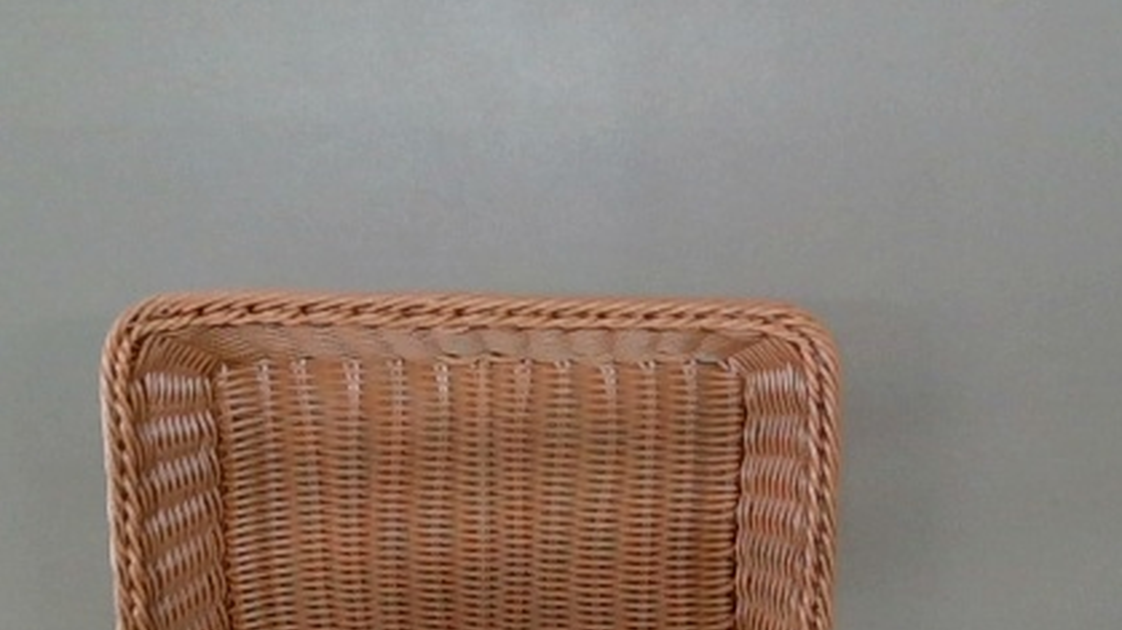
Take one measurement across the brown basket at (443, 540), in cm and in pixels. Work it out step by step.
Real size ~ 34.3 cm
Edge pixels: (113, 538), (831, 538)
Size in the image = 831 - 113 = 718 px
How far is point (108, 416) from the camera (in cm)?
47.8
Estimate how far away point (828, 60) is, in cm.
51.8
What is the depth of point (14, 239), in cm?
52.3
